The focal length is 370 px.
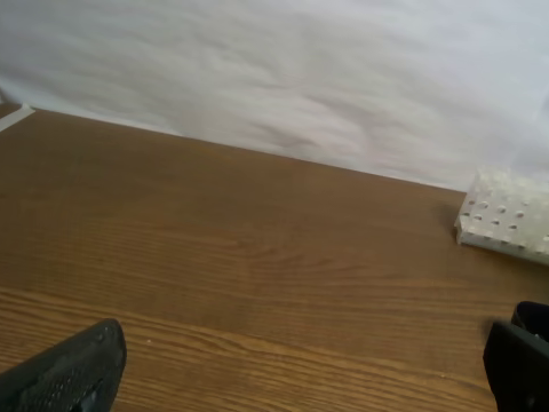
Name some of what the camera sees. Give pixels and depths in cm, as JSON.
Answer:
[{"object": "rack", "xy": [539, 223], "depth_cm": 42.9}, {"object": "pale wall", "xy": [286, 69], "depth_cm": 57.2}]

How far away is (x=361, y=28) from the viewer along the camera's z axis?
52.4cm

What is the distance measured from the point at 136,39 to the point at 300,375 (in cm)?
54.4

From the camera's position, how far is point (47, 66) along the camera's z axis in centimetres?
64.3

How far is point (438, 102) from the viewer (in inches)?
21.97

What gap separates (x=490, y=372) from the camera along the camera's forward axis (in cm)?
8.7

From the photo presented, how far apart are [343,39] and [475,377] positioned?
46.0 cm

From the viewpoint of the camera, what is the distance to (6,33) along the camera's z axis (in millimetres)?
630

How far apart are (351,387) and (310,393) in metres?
0.034

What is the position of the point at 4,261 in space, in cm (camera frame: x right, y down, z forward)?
(-24.8, 5.1, 35.8)

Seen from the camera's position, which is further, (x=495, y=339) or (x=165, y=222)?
(x=165, y=222)

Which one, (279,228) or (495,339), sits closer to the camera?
(495,339)

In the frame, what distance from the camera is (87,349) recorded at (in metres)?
0.087

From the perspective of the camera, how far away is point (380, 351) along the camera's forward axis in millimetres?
311

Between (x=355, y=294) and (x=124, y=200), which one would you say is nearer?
(x=355, y=294)

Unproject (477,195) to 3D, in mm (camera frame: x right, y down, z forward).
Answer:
(250, -14, 438)

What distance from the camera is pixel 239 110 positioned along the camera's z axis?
2.031ft

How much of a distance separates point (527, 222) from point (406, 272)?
0.173 meters
